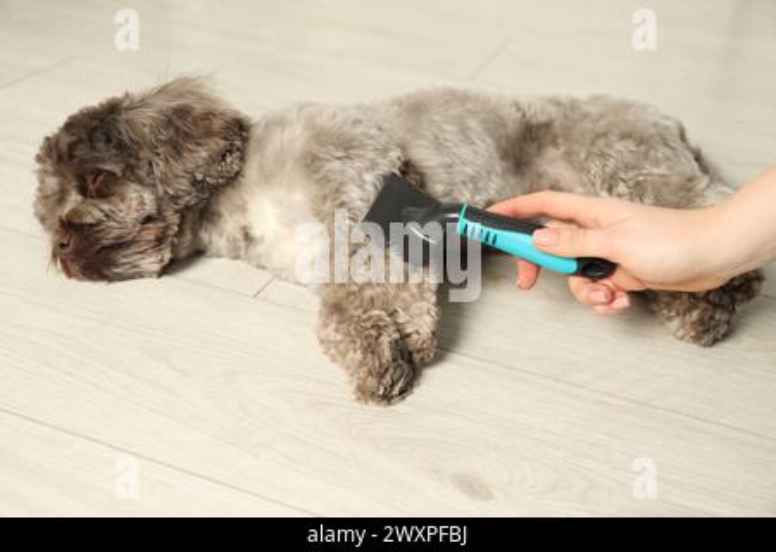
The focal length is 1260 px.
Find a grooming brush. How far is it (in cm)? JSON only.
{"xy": [471, 228], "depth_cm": 80.4}
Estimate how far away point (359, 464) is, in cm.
75.2
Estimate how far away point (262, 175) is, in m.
0.885
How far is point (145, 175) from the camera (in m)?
0.870
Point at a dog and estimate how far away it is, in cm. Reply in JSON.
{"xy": [345, 161], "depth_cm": 86.2}
